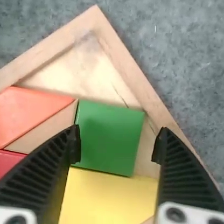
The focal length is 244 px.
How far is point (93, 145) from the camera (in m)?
0.15
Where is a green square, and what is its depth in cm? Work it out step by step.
Position in the image: (108, 137)
Opposite edges: (100, 171), (112, 105)
Size in the image = √((112 − 100)² + (171 − 105)²) = 67 px
True size ≈ 4.1 cm
Depth = focal length × true size / size in the image = 244 × 4.1 / 67 = 14.9 cm
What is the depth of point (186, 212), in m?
0.07
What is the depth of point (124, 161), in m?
0.15
